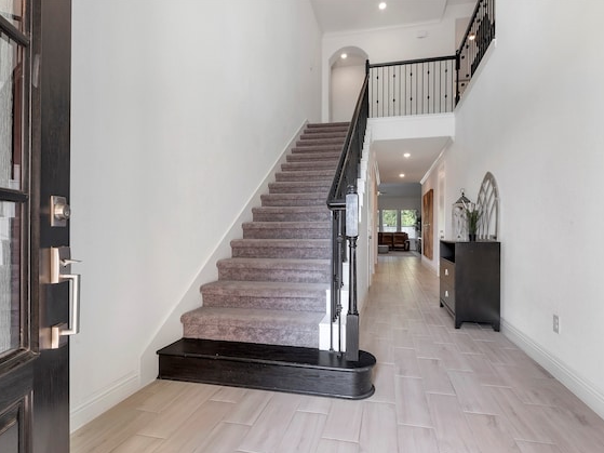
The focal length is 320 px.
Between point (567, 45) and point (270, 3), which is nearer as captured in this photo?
point (567, 45)

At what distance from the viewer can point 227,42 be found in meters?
3.12

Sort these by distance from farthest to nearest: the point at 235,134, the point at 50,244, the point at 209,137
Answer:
the point at 235,134 → the point at 209,137 → the point at 50,244

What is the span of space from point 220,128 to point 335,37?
19.9 ft

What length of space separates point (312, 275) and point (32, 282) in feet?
6.91

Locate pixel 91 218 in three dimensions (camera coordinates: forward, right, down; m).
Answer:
(1.65, -1.05, -0.04)

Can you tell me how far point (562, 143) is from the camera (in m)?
2.02

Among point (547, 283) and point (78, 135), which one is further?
point (547, 283)

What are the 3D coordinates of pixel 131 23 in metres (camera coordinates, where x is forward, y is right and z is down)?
(1.90, -0.98, -1.18)

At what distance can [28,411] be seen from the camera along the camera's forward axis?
0.77 m

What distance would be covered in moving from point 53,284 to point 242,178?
2.81 metres

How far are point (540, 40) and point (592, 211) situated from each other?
1.46 metres

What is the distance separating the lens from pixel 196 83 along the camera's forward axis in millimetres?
2583

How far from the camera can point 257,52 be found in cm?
390

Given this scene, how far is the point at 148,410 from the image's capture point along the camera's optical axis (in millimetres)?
1778

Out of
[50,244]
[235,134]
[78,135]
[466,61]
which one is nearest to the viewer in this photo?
[50,244]

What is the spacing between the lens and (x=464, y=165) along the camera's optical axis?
4.49m

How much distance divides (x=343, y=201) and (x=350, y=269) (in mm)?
444

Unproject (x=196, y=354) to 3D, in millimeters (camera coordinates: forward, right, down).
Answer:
(2097, -682, 826)

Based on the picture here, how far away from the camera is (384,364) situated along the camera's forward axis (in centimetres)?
228

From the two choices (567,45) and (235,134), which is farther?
(235,134)

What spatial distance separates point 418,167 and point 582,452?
6992mm

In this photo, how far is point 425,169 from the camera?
7.94 m
